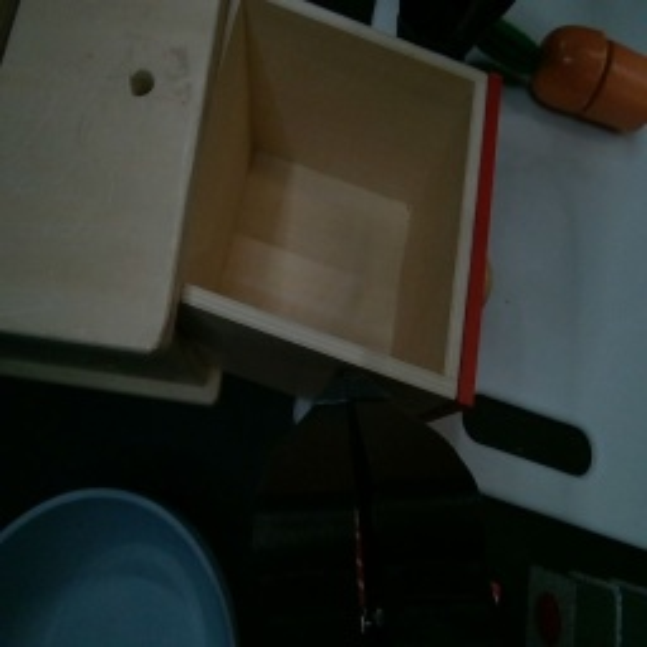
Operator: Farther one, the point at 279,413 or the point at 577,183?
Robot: The point at 577,183.
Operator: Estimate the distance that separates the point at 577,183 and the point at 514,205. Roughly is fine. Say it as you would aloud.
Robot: Fifty-one millimetres.
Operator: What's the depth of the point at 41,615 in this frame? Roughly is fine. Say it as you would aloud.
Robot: One hundred eighty-six millimetres.
